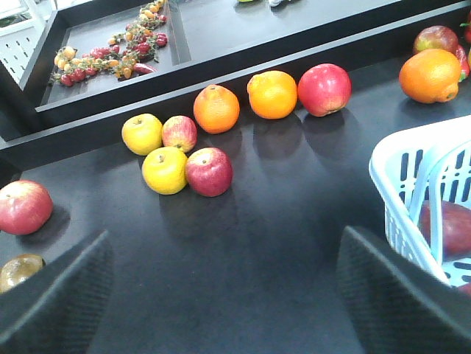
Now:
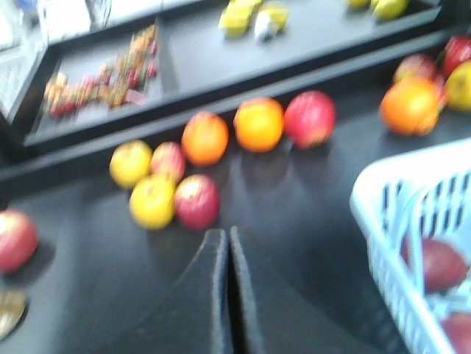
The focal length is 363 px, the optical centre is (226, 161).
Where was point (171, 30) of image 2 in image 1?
[181, 1]
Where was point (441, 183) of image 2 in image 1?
[463, 152]
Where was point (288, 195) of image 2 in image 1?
[301, 164]
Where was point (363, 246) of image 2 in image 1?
[380, 215]
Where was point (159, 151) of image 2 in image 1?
[170, 120]
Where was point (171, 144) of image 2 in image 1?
[182, 113]
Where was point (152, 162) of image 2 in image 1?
[164, 130]
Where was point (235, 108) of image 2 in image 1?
[248, 78]
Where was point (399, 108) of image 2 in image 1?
[419, 77]
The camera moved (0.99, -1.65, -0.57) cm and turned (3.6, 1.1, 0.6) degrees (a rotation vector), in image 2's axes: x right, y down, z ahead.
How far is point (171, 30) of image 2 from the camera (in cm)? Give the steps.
In image 1: (181, 1)
Lens distortion: small
Without the rotation = (181, 1) rotated by (-3.6, -1.1, -0.6) degrees = (174, 28)
Shift in x = 174 − 171 = 3 px, too small to triangulate
Depth by eye ≈ 137.8 cm
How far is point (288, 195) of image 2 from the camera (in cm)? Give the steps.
In image 1: (301, 164)
Lens distortion: small
Without the rotation = (301, 164) rotated by (-3.6, -1.1, -0.6) degrees = (294, 186)
Shift in y = 186 − 195 = -9 px, too small to triangulate
Depth by eye ≈ 63.2 cm
